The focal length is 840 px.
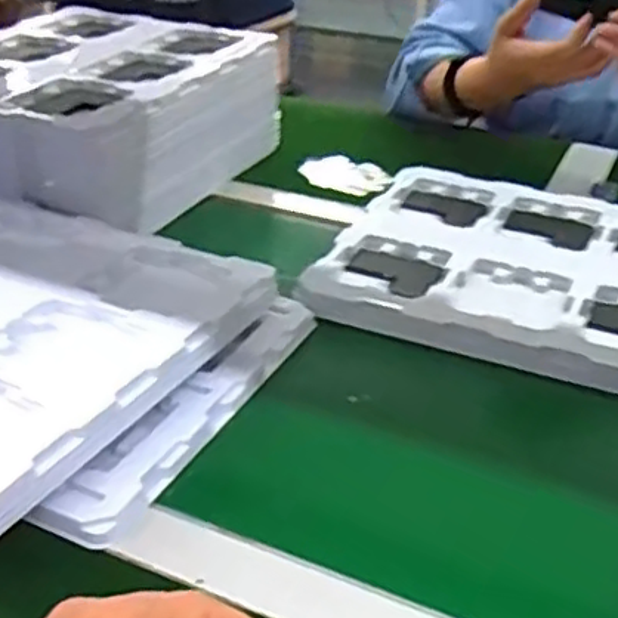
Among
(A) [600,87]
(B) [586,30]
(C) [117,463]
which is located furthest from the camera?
(A) [600,87]

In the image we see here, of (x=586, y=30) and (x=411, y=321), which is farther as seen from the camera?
(x=586, y=30)

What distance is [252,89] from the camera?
0.869m

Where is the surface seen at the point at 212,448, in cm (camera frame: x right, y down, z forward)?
(-6.2, 9.0, 52.5)

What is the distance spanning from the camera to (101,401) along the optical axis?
0.482m

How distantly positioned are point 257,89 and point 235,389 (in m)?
0.421

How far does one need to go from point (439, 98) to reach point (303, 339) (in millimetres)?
465

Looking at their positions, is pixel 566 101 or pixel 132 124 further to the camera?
pixel 566 101

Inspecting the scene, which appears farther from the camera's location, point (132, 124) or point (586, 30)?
point (586, 30)

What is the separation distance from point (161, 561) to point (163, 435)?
92mm

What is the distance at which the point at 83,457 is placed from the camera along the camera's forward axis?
458mm

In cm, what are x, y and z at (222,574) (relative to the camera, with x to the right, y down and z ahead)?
(-4.6, 14.1, 42.9)

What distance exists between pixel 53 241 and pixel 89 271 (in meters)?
0.059

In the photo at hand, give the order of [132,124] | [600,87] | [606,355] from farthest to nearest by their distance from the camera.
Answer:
[600,87] > [132,124] > [606,355]

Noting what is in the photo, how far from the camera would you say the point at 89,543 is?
1.439ft

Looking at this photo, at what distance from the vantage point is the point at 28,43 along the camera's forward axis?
892 millimetres

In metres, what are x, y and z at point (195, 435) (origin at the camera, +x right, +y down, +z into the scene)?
(-0.071, 0.080, 0.516)

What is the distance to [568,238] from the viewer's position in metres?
0.770

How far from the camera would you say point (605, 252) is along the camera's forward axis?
2.442 ft

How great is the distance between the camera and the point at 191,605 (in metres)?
0.325

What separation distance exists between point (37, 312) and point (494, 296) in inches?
13.81

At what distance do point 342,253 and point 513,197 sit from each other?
0.661ft

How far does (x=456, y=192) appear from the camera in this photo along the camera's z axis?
2.760 ft
